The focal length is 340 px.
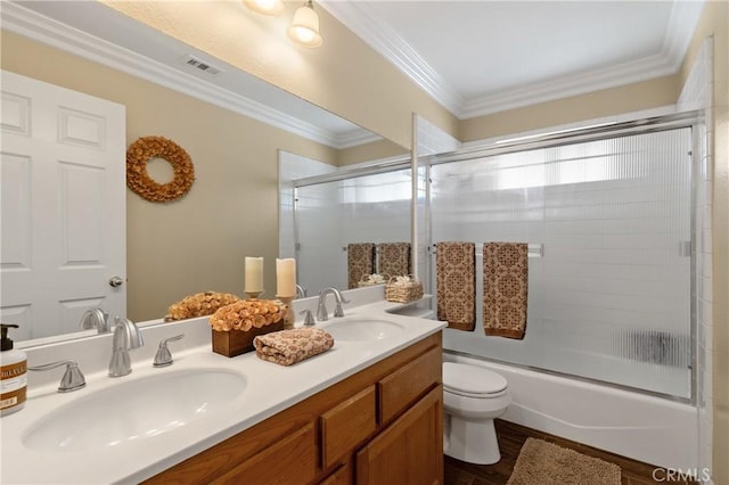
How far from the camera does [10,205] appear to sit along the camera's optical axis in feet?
2.64

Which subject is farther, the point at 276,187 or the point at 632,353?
the point at 632,353

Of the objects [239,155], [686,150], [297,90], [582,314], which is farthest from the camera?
[582,314]

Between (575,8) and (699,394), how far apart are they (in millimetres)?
2132

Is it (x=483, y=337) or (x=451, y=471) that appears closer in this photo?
(x=451, y=471)

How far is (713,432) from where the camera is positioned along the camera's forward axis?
154 cm

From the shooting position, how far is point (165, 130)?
3.63ft

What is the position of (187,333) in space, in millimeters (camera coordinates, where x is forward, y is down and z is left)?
(1121, 297, 581)

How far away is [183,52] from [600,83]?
291 cm

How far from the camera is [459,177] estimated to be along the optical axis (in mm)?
2641

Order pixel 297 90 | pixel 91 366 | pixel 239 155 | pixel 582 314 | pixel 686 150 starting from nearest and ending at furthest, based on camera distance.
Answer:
pixel 91 366 < pixel 239 155 < pixel 297 90 < pixel 686 150 < pixel 582 314

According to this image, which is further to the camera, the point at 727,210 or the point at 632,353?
the point at 632,353

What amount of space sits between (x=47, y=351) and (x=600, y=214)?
2.72 metres

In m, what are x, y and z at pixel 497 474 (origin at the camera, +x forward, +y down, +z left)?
(1.75, 1.18, -0.68)

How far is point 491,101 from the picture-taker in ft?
10.00

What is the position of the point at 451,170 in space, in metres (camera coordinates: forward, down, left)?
(2.65, -0.56, -0.68)

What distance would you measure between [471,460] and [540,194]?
1.73 meters

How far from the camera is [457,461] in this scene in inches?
73.1

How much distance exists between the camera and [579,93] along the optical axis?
274cm

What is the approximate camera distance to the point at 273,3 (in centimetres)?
133

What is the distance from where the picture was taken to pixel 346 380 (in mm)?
970

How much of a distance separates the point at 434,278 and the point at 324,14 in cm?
183

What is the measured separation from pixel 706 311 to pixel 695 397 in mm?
494
